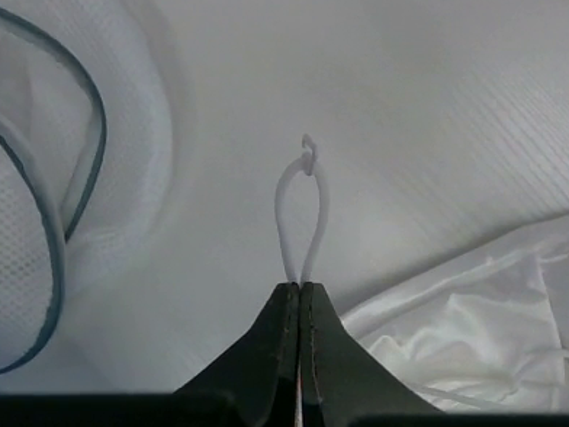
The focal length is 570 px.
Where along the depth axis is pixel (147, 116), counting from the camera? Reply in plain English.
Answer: It's roughly 28.9 centimetres from the lens.
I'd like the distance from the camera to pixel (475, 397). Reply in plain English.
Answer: That's 29.2 centimetres.
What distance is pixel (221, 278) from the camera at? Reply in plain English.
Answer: It's 32.0 centimetres away.
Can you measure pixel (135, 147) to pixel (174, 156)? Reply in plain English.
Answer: I'd say 3.4 centimetres.
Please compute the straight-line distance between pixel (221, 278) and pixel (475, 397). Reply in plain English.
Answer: Looks like 15.1 centimetres.
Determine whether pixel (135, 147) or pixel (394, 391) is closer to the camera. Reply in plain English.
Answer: Pretty sure it's pixel (394, 391).
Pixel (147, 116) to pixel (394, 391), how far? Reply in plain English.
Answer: roughly 23.8 centimetres
